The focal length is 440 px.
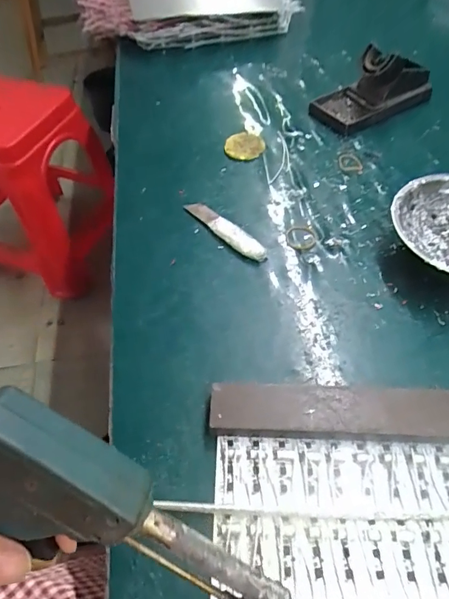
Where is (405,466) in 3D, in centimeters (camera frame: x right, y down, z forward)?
(12.1, 11.1, 29.3)

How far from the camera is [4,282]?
145.3 centimetres

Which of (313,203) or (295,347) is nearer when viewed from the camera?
(295,347)

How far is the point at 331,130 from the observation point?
520 millimetres

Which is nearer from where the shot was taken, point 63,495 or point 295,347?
point 63,495

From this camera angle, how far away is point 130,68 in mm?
591

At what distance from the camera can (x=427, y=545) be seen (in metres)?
0.266

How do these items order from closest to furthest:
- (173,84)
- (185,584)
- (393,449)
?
(185,584), (393,449), (173,84)

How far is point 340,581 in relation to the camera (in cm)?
25.7

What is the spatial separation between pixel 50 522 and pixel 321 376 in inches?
8.42

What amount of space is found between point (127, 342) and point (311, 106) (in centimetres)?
37.0

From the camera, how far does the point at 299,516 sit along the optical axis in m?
0.274

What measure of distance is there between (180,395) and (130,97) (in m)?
0.454

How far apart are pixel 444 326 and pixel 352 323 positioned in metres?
0.075

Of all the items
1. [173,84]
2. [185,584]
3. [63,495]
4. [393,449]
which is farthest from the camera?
[173,84]

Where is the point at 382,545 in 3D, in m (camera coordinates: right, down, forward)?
(0.096, 0.149, 0.267)

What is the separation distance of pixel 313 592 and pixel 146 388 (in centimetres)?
17.1

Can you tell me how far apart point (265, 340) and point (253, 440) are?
83mm

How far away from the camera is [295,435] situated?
0.985 ft

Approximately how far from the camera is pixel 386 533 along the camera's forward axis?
0.886ft

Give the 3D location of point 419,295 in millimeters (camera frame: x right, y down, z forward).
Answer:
(167, -4, 376)

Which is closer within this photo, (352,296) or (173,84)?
(352,296)

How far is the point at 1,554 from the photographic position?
7.58 inches
